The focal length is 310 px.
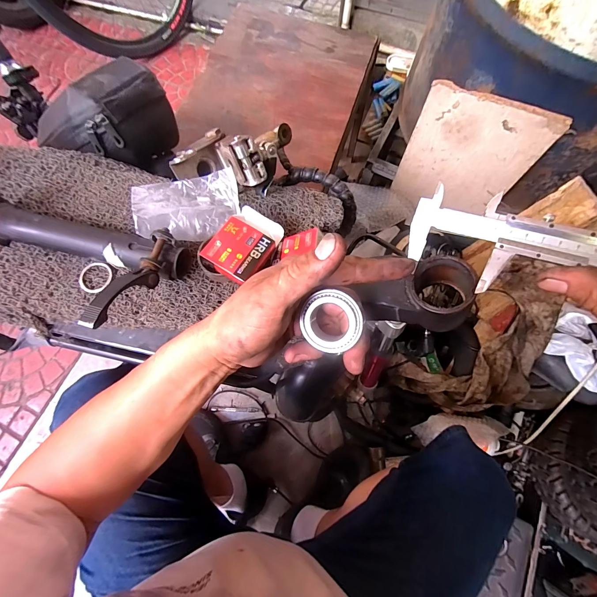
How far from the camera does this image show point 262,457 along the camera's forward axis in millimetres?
780

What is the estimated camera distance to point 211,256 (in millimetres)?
311

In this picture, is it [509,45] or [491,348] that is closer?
[509,45]

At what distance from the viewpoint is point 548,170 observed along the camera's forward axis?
0.62 m

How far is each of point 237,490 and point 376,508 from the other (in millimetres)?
334

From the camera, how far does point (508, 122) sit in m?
0.55

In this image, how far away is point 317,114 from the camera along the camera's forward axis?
0.64 metres

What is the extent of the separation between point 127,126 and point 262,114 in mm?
323

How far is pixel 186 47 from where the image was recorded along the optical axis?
129.2 cm

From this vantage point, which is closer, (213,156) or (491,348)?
(213,156)

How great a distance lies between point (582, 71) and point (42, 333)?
0.80 m

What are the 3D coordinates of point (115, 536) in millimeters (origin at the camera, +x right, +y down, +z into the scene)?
(-233, 303, 397)

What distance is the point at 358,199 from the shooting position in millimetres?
775

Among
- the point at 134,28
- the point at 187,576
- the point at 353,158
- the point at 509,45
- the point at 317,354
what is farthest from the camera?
the point at 134,28

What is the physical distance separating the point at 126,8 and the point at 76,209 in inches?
56.55

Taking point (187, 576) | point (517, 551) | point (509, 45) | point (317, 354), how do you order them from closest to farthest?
point (317, 354) < point (187, 576) < point (509, 45) < point (517, 551)

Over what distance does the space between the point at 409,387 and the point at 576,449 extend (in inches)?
12.84

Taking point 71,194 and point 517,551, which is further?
point 517,551

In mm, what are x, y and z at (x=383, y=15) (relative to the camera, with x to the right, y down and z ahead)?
(281, -930, 1024)

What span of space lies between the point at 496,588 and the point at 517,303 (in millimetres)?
600

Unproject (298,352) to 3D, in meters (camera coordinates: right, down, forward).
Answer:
(0.000, 0.045, 0.259)

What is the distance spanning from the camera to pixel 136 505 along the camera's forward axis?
1.332 feet

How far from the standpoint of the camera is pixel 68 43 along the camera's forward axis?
1371mm
